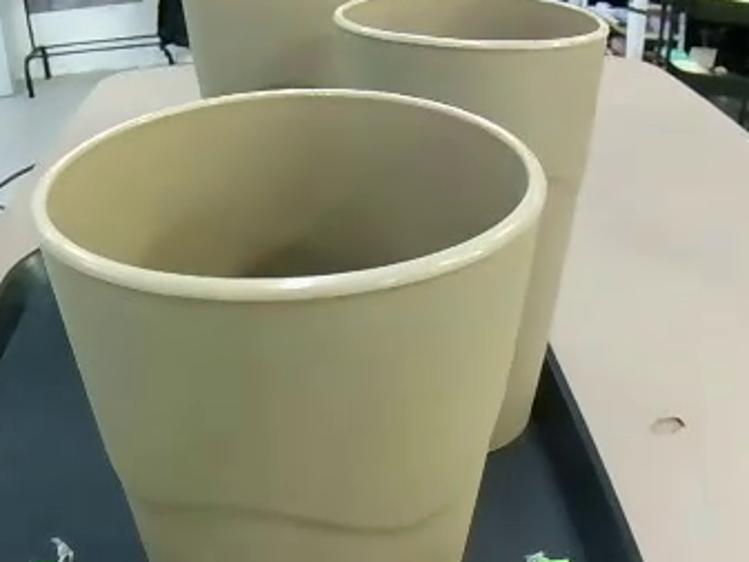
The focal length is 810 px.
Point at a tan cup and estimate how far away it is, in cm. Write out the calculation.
Location: (303, 516)
Opposite edges: (126, 485), (511, 357)
Span in pixels = √((511 − 126)² + (485 − 357)²) = 406 px
True span ≈ 6.9 cm
Distance = focal length × true span ÷ span in pixels = 810 × 6.9 ÷ 406 = 13.8 cm
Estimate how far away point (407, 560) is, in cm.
14.2
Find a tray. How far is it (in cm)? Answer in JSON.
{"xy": [5, 474], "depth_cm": 30.7}
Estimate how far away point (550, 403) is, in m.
0.308
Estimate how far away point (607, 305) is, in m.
0.383
